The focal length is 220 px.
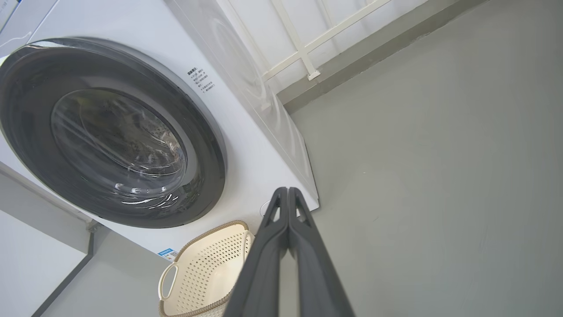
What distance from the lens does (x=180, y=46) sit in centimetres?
36.5

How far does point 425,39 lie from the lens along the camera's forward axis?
1.00 m

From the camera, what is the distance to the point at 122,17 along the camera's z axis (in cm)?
32.6

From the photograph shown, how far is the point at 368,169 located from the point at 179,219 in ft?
1.78

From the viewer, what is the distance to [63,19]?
32.0 cm

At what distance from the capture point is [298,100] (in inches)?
47.88

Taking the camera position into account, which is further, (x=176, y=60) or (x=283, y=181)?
(x=283, y=181)

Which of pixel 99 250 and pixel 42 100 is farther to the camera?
pixel 99 250

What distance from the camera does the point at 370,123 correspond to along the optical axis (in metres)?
0.79

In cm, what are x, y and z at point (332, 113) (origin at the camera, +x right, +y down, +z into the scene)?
(23.1, -20.0, 99.6)

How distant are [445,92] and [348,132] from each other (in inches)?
12.84

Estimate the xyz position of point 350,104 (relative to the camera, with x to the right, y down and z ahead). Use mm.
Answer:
(302, -232, 961)

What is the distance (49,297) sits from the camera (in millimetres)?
1253

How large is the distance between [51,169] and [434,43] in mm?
1386

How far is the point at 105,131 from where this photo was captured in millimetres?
508

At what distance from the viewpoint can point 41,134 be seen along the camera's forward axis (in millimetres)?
449

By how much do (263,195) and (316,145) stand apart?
0.38 metres

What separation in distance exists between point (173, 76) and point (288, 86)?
0.94m

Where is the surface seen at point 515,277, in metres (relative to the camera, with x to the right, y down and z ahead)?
(0.357, 0.184, 0.314)

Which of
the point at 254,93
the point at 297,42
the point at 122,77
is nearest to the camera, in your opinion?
the point at 122,77

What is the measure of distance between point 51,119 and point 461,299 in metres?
0.84

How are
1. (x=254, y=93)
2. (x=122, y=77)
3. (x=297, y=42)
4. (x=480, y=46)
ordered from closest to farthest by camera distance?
(x=122, y=77)
(x=254, y=93)
(x=480, y=46)
(x=297, y=42)
